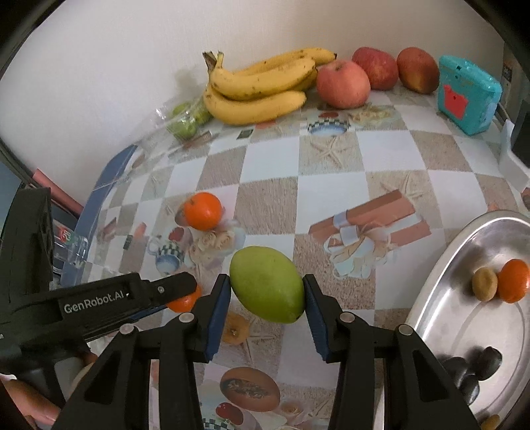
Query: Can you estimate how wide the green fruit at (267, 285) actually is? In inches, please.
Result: 1.6 inches.
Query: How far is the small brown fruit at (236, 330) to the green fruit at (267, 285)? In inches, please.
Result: 2.3 inches.
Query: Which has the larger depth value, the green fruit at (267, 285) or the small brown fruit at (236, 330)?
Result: The small brown fruit.
